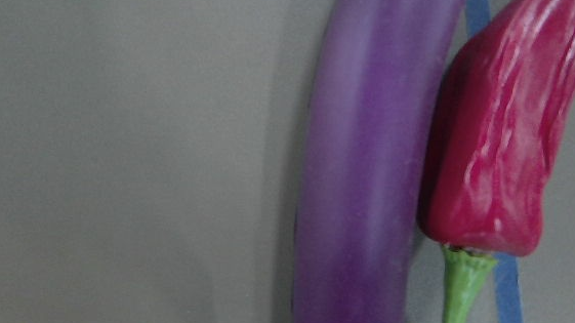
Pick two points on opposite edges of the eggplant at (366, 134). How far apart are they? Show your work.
True span ~ 3.7 cm
Endpoints: (308, 123), (425, 146)
Span in the image = sqrt((425 - 308)**2 + (146 - 123)**2) = 119 px
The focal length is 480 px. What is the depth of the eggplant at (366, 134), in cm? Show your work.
Depth = focal length * true span / span in the image = 480 * 3.7 / 119 = 14.9 cm
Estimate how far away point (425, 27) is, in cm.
14.6
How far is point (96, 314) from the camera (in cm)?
17.4
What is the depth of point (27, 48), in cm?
17.3
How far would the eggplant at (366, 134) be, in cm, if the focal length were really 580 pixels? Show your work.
Depth = focal length * true span / span in the image = 580 * 3.7 / 119 = 18.0 cm
